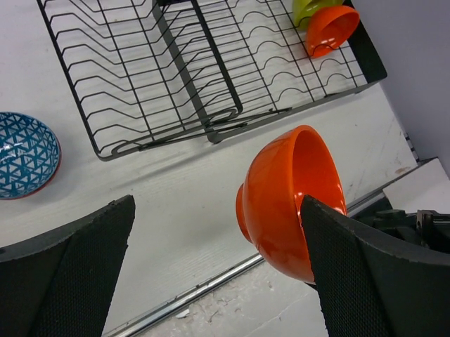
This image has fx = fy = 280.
- the dish rack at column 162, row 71 left or right of hand: left
- forward TCP travel left to the dish rack (centimetres): 39
- which closer to hand, the blue-patterned bowl at column 30, row 151 or the glossy orange bowl at column 274, row 180: glossy orange bowl
